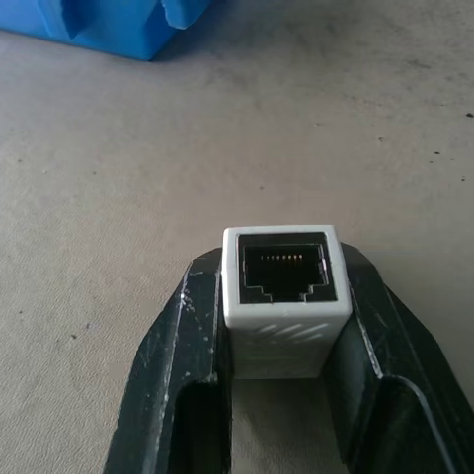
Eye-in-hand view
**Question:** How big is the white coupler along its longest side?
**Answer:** 3.1 cm

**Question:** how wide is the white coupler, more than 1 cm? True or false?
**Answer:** True

